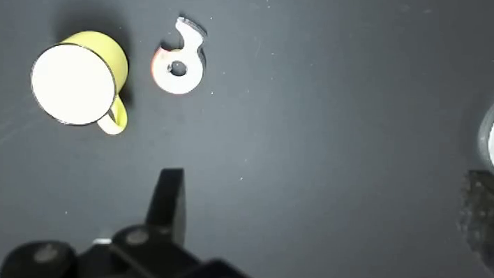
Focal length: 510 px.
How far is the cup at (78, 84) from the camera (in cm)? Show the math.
Actual size: about 10.7 cm
Edge pixels: (78, 124), (80, 33)
Apparent size = sqrt((80 - 78)^2 + (124 - 33)^2) = 91 px
Depth = focal length * actual size / apparent size = 510 * 10.7 / 91 = 60.0 cm
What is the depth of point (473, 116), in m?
0.645
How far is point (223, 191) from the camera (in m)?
0.705
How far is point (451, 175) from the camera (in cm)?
68.0
